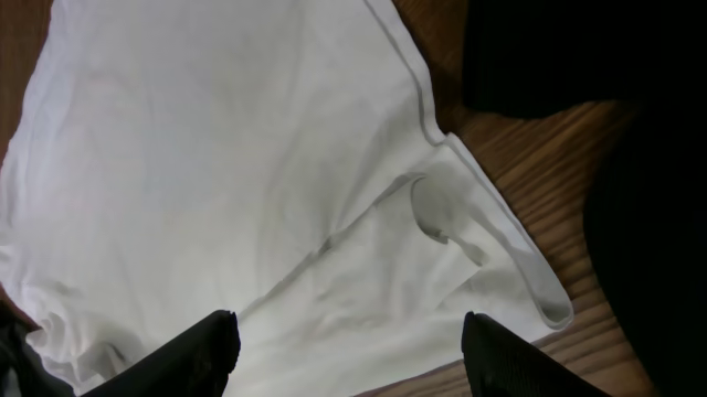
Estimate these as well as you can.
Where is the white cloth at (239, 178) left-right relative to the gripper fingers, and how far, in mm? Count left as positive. +72
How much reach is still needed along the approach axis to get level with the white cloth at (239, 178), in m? 0.143
